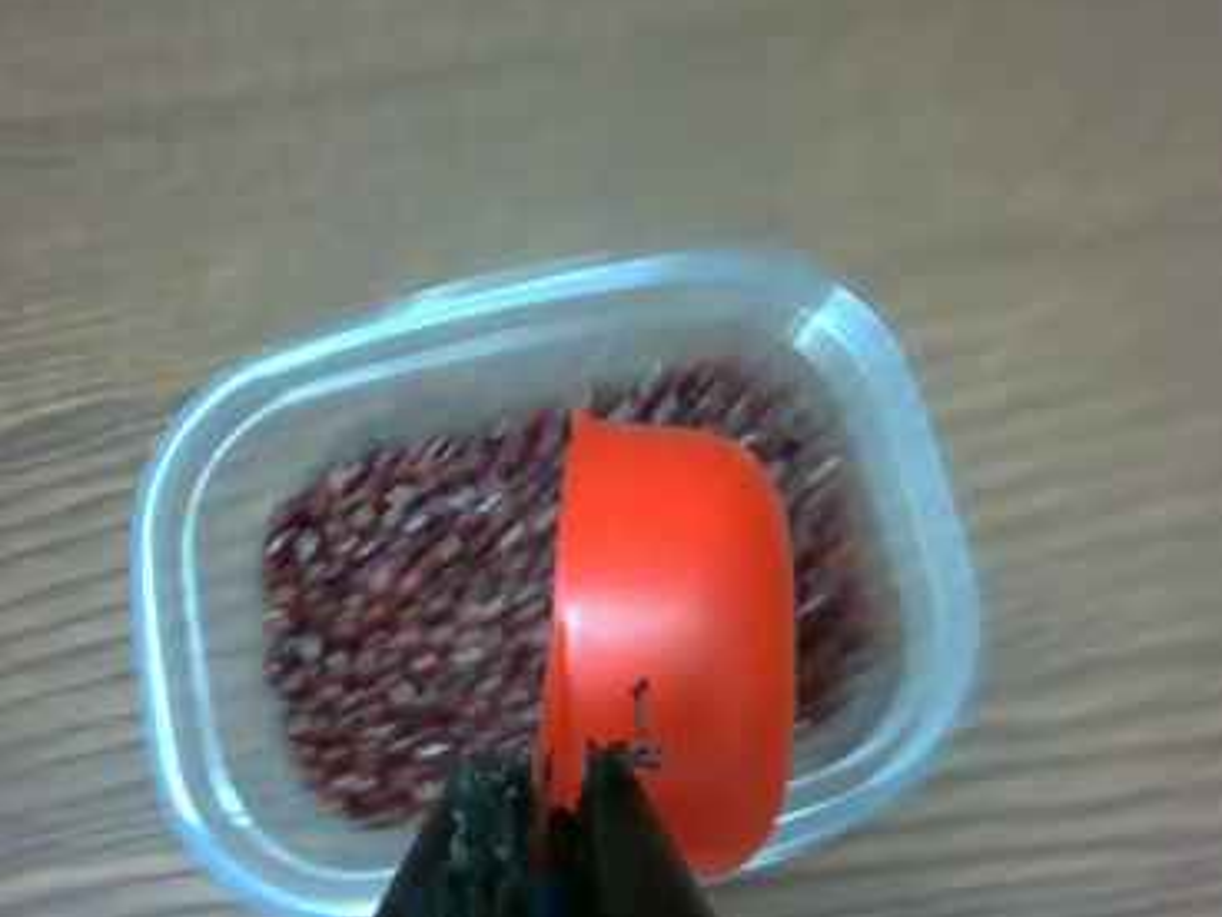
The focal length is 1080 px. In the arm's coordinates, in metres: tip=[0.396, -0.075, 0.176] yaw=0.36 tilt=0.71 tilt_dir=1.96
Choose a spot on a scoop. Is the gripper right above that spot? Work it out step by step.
Scoop: pixel (672, 566)
Spot straight below the gripper: (593, 762)
Gap right in the image ≈ 0.011 m
Gap up in the image ≈ 0.026 m
Image right, in the arm's axes = (cos(yaw), sin(yaw)) = (cos(0.36), sin(0.36)) = (0.936, 0.352)
Image up, in the arm's axes = (-sin(yaw), cos(yaw)) = (-0.352, 0.936)
Move = gap right × image right + gap up × image up = 0.011 × (0.936, 0.352) + 0.026 × (-0.352, 0.936) = (0.001, 0.028) m
Goal = tip + move = (0.396, -0.075) + (0.001, 0.028) = (0.397, -0.047) m
Distance to move = √(0.001² + 0.028²) = 0.028 m
Lined up (within 0.02 m)? 0.028 ≥ 0.02, so no
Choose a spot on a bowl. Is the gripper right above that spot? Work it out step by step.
Bowl: pixel (496, 343)
Spot straight below the gripper: (593, 762)
Gap right in the image ≈ -0.020 m
Gap up in the image ≈ 0.086 m
Image right, in the arm's axes = (cos(yaw), sin(yaw)) = (cos(0.36), sin(0.36)) = (0.936, 0.352)
Image up, in the arm's axes = (-sin(yaw), cos(yaw)) = (-0.352, 0.936)
Move = gap right × image right + gap up × image up = -0.020 × (0.936, 0.352) + 0.086 × (-0.352, 0.936) = (-0.049, 0.073) m
Goal = tip + move = (0.396, -0.075) + (-0.049, 0.073) = (0.347, -0.002) m
Distance to move = √((-0.049)² + 0.073²) = 0.088 m
Lined up (within 0.02 m)? 0.088 ≥ 0.02, so no
